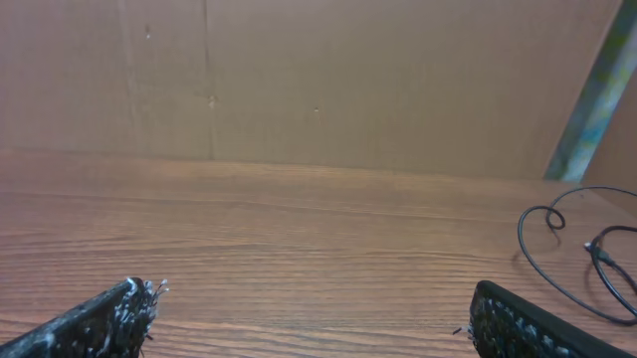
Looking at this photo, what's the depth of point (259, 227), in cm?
~44.1 centimeters.

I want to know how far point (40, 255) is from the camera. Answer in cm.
~36.3 centimeters.

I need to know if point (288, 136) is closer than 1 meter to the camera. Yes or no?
Yes.

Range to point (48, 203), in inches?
~18.0 inches.

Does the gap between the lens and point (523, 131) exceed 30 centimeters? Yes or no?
Yes.

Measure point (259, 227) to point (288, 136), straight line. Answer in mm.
~229 millimeters.

